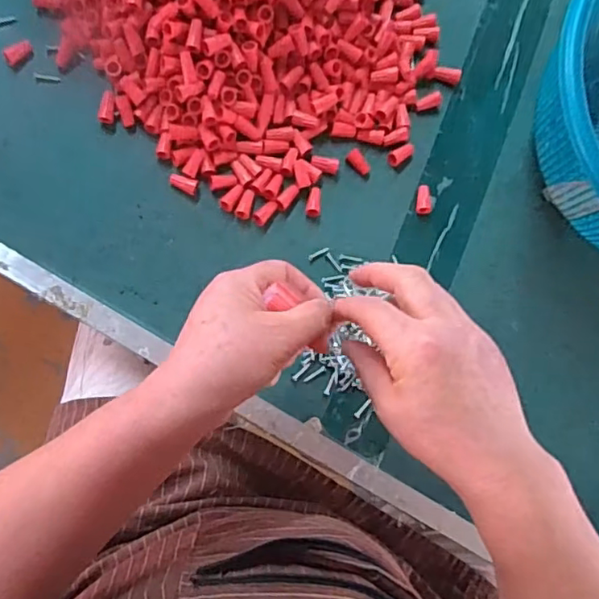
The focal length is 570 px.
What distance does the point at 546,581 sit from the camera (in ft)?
0.98

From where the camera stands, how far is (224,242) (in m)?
0.47

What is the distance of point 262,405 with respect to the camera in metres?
0.46

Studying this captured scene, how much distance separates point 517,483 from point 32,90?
1.474ft

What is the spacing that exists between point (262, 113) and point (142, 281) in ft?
0.56

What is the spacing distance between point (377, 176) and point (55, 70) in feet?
0.92

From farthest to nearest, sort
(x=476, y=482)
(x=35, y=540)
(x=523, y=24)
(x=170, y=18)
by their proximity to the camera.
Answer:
(x=523, y=24)
(x=170, y=18)
(x=476, y=482)
(x=35, y=540)

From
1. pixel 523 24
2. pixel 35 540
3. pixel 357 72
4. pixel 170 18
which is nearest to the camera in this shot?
pixel 35 540

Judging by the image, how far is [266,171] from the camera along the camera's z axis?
48.5 centimetres

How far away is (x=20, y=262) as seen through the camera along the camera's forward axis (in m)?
0.43

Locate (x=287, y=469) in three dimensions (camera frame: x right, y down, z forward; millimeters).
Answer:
(-14, 158, 509)

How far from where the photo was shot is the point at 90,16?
1.513 feet

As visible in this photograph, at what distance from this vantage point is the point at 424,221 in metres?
0.52

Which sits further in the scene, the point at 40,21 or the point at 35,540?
the point at 40,21

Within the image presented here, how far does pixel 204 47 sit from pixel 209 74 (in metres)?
0.02

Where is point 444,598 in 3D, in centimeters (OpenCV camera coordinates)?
(13.6, 28.9, 53.8)

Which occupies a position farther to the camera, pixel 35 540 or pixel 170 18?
pixel 170 18

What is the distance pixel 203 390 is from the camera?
0.983 feet

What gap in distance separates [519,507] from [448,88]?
37.9 cm

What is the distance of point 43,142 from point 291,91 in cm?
20.9

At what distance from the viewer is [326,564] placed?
35.6cm

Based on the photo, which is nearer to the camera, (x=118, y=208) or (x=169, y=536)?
(x=169, y=536)

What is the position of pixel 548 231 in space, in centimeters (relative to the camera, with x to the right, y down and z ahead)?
(21.3, -5.5, 54.1)
